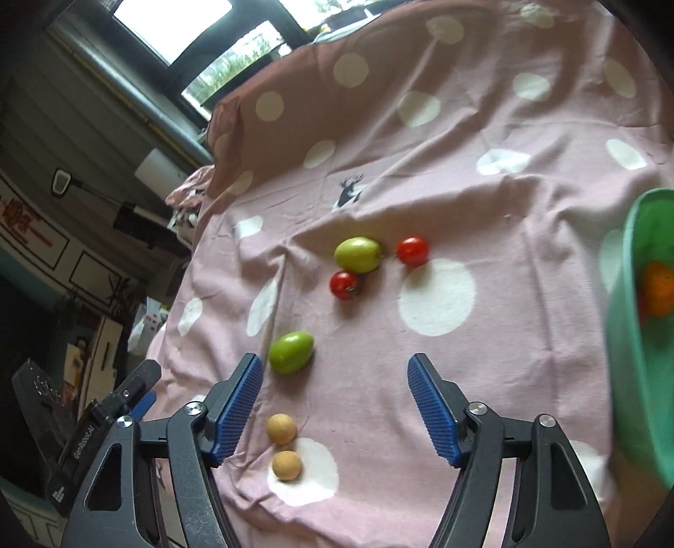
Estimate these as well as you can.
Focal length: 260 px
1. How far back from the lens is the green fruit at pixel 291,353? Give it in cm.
22
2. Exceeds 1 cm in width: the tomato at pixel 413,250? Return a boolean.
true
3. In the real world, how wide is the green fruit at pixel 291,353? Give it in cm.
4
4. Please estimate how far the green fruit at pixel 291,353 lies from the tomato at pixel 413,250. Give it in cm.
14
